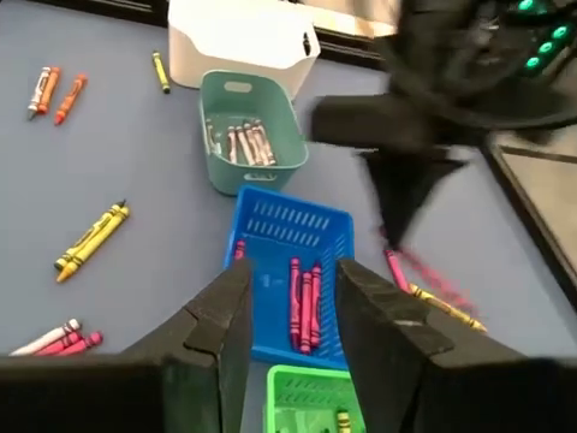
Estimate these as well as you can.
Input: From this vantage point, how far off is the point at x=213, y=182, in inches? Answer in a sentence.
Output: The depth of the point at x=213, y=182 is 16.1 inches.
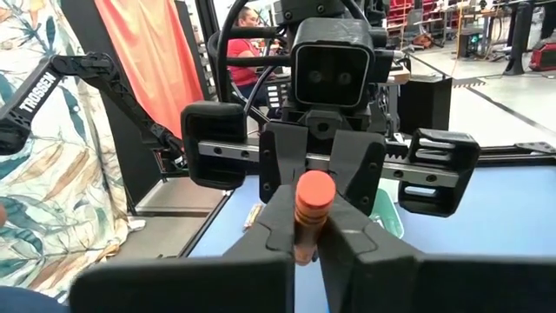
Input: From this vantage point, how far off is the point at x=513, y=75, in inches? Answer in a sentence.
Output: The depth of the point at x=513, y=75 is 156.8 inches.
